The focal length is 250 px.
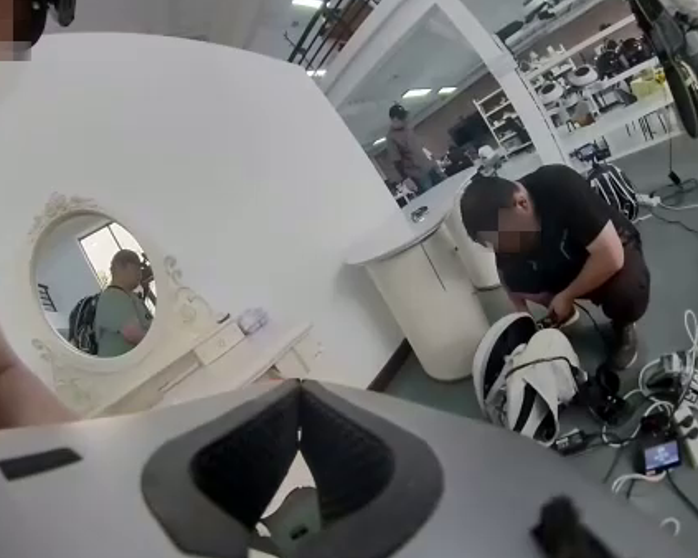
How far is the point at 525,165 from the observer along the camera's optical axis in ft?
16.768

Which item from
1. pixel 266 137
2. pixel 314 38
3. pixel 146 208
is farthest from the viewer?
pixel 314 38

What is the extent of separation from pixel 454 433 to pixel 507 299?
1.726 m

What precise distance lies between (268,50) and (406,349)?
6.326 meters

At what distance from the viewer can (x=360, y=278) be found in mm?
1421

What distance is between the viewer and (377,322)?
1442 millimetres

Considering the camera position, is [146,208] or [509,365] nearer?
[509,365]

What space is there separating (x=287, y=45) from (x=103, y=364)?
6.579 m

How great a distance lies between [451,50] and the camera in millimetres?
3646

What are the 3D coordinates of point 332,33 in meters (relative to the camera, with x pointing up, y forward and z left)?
(3.743, 2.829, 0.079)

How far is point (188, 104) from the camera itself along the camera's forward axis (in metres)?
0.906

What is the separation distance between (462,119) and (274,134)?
7313 millimetres

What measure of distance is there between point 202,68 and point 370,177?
4.190 ft

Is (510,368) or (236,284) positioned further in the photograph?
(236,284)

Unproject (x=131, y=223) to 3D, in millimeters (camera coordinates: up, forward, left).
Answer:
(202, 706, 817)

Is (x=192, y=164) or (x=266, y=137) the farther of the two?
(x=266, y=137)

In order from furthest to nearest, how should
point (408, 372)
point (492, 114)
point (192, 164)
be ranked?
point (492, 114) → point (408, 372) → point (192, 164)

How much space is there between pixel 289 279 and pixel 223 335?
0.427 meters

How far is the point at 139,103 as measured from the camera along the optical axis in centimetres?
74.2

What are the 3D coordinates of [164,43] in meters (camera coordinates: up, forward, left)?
(1.374, 0.824, 1.007)

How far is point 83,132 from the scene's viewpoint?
0.576 meters

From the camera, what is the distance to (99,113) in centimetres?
62.0

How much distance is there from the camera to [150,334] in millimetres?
716
